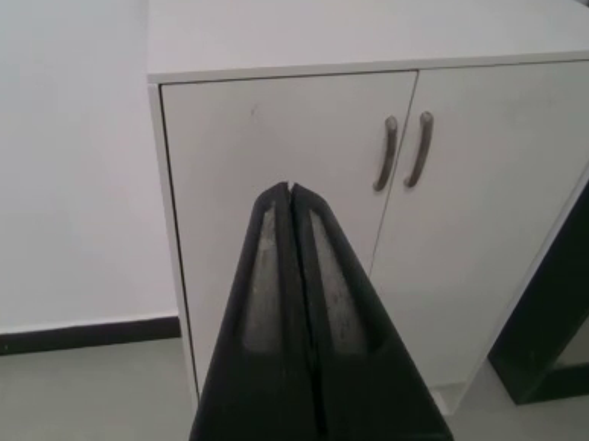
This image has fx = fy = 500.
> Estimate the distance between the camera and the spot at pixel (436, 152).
It's about 57.4 centimetres away.
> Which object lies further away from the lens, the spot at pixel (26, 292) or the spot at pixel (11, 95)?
That would be the spot at pixel (26, 292).
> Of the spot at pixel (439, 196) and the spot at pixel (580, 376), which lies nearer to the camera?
The spot at pixel (439, 196) is nearer.
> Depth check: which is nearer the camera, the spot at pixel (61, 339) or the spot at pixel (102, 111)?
The spot at pixel (102, 111) is in front.
